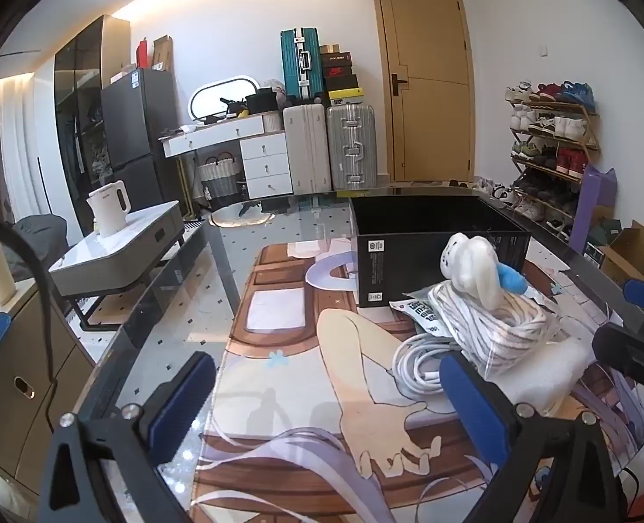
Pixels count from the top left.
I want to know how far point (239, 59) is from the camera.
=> Approximately 177.2 cm.
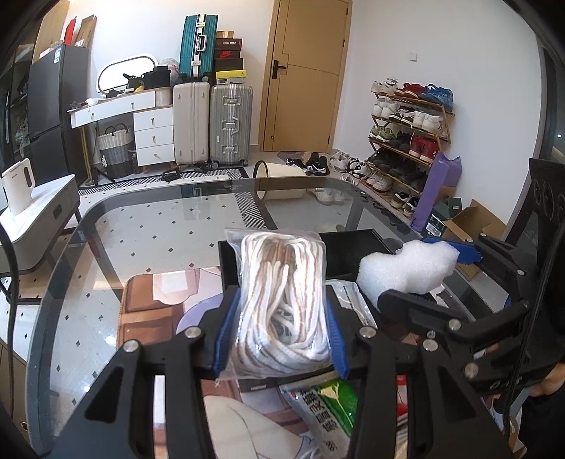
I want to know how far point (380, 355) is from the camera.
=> Approximately 6.3 cm.
